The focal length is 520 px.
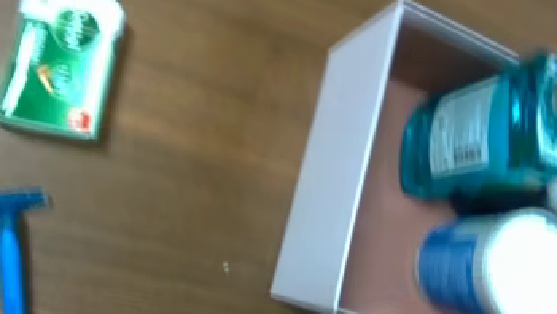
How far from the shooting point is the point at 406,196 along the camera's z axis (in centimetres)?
40.4

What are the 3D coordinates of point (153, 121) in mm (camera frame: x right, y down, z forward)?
(-83, -23, 340)

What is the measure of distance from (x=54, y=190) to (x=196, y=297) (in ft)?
0.365

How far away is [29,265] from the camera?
0.981 feet

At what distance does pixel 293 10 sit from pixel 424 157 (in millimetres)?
147

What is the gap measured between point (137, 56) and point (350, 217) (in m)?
0.178

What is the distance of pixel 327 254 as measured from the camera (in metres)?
0.293

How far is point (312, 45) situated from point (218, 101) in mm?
89

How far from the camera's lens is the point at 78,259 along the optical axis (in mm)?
310

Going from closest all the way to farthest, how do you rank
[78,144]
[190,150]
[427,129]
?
1. [78,144]
2. [190,150]
3. [427,129]

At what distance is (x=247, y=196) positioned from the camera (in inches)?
14.03

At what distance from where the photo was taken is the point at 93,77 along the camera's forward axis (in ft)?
0.994

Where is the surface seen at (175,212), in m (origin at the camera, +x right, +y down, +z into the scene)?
(-0.067, 0.036, 0.336)

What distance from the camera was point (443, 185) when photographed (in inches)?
14.44

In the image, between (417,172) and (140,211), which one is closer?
(140,211)

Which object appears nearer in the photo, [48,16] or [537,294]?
[48,16]

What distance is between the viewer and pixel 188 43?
1.177 feet

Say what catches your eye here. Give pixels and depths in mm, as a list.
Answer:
- glossy green-and-white box (58, 56): 297 mm
